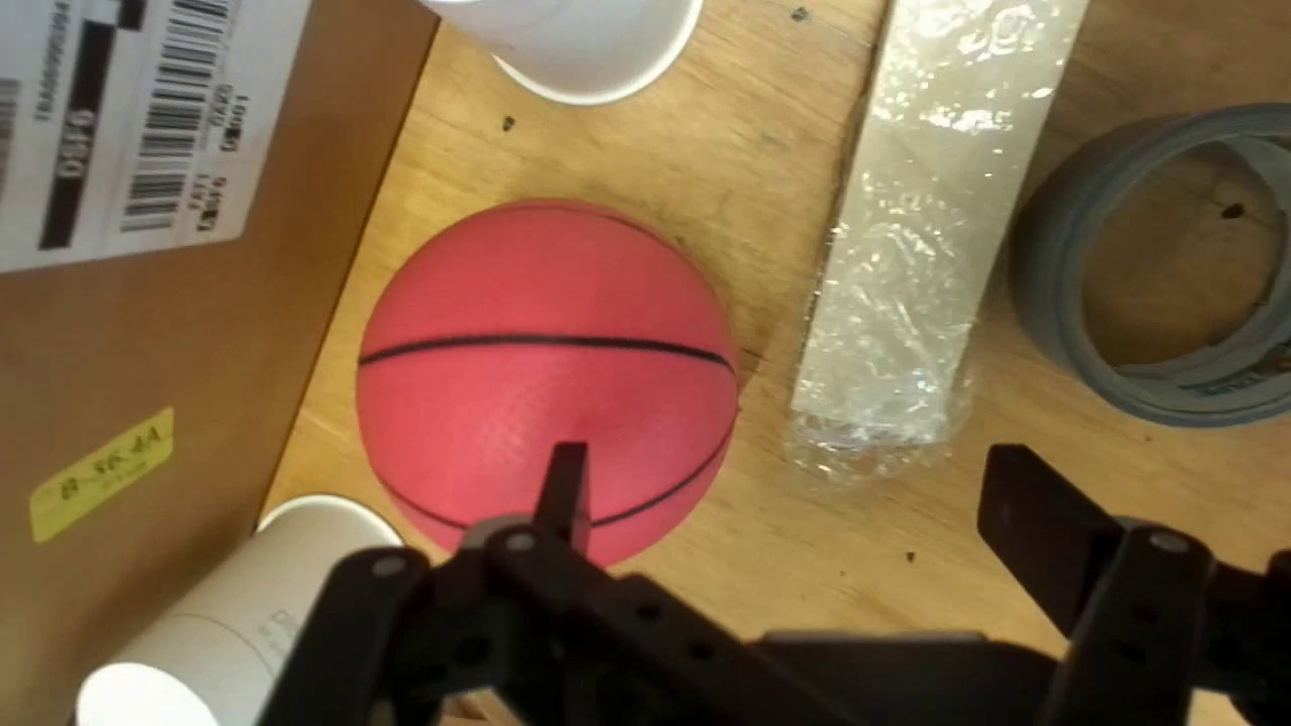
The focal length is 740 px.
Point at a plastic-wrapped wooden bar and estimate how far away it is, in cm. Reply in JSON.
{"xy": [908, 252], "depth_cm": 25.8}
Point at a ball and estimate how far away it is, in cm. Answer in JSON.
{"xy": [545, 390], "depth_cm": 18.6}
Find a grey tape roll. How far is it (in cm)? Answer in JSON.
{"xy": [1050, 263], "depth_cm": 22.1}
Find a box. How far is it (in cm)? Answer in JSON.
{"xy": [150, 344], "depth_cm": 21.5}
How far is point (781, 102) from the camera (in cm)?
26.3
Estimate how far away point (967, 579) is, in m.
0.295
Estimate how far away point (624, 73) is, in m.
0.256
